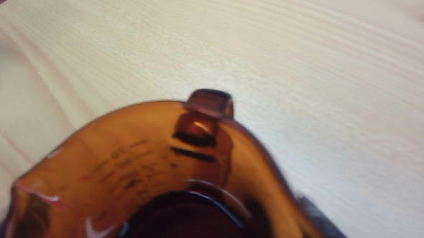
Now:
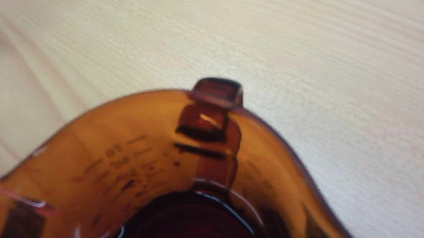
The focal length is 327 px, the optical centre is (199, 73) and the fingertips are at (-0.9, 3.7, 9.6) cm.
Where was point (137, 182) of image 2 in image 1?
[138, 181]
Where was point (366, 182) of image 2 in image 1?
[350, 185]
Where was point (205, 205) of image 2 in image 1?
[200, 204]
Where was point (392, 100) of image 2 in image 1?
[375, 109]
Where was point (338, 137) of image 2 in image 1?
[325, 143]
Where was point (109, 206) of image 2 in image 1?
[114, 203]
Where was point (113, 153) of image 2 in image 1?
[117, 156]
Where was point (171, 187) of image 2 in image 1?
[169, 187]
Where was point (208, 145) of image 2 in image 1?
[201, 149]
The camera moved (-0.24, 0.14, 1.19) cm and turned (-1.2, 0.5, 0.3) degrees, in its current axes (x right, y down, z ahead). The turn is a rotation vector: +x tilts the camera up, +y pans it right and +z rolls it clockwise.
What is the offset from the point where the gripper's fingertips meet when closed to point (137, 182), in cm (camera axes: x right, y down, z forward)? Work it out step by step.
Same point in image 1: (138, 181)
Lens distortion: small
With the camera's turn undone = (138, 181) rotated by (1.2, -0.5, -0.3) degrees = (136, 174)
Shift in y = 174 - 182 = -8 px, too small to triangulate
Depth by eye ≈ 8.8 cm
Right of the camera = (x - centre x) × depth / focal length = (137 - 199) × 8.8 / 327 = -1.7 cm
Down from the camera = (y - centre y) × depth / focal length = (182 - 73) × 8.8 / 327 = 2.9 cm
Offset = (right, down, depth) - fingertips = (-1.7, 2.9, 8.8) - (-0.9, 3.7, 9.6) = (-0.8, -0.8, -0.8) cm
Between the fingers? maybe
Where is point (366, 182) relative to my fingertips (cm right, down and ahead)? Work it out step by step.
Same point in image 1: (350, 185)
Lens distortion: small
With the camera's turn undone = (350, 185) rotated by (1.2, -0.5, -0.3) degrees = (346, 176)
Shift in x = 346 - 366 = -20 px
Pixels from centre = 346 - 199 = 147 px
Depth = (focal length × move right - pixels from centre × move ahead) / shift = (327 × (-0.24) - 147 × 1.19) / (-20) = (-78.48 - 174.93) / (-20) = -253.41 / (-20) = 12.7 cm
Right of the camera = (x - centre x) × depth / focal length = (366 - 199) × 12.7 / 327 = 6.5 cm
Down from the camera = (y - centre y) × depth / focal length = (182 - 73) × 12.7 / 327 = 4.2 cm
Offset = (right, down, depth) - fingertips = (6.5, 4.2, 12.7) - (-0.9, 3.7, 9.6) = (7.4, 0.5, 3.1) cm
Between the fingers? no
